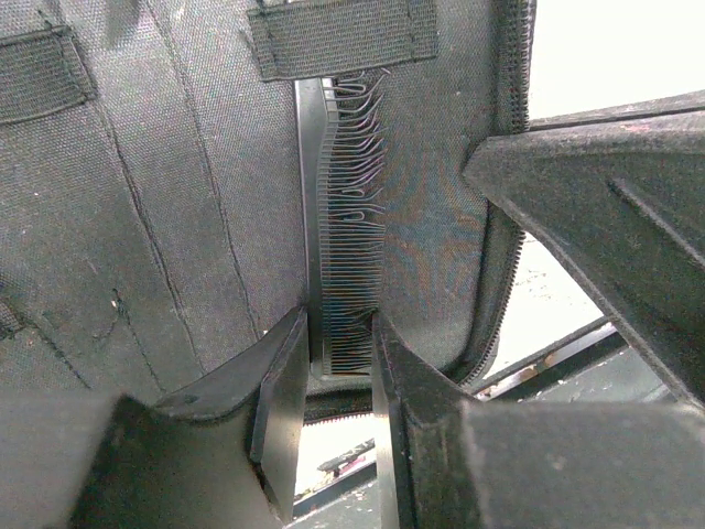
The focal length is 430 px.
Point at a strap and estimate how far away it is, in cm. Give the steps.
Location: (314, 38)
Edges: (255, 44), (435, 27)
Size in pixels = sqrt((435 - 255)^2 + (44 - 27)^2) = 181 px
Physical size ≈ 4.4 cm
Distance from the camera = focal length * physical size / size in pixels = 430 * 4.4 / 181 = 10.5 cm
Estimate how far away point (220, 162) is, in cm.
11.8
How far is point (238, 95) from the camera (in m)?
0.110
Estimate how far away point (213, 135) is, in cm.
11.3
